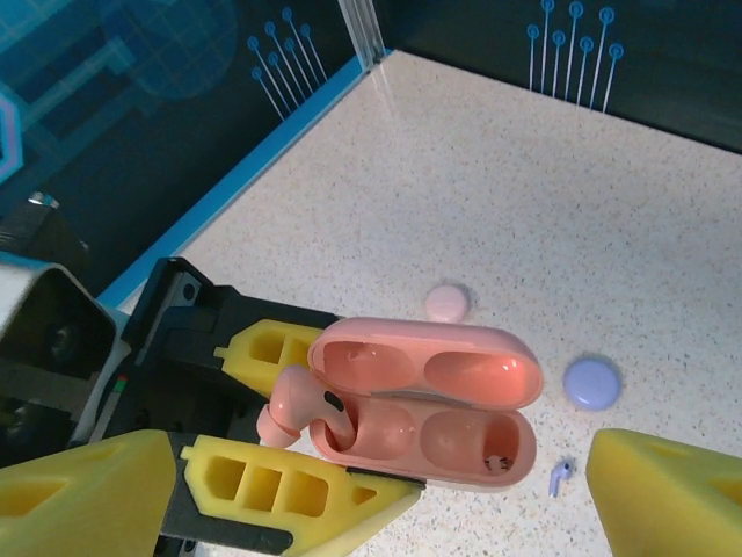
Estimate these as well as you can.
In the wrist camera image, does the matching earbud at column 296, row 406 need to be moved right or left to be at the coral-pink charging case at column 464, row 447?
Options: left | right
right

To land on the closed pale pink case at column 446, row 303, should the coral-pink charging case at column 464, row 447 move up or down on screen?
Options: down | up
up

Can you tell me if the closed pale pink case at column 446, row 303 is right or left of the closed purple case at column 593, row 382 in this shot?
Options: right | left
left

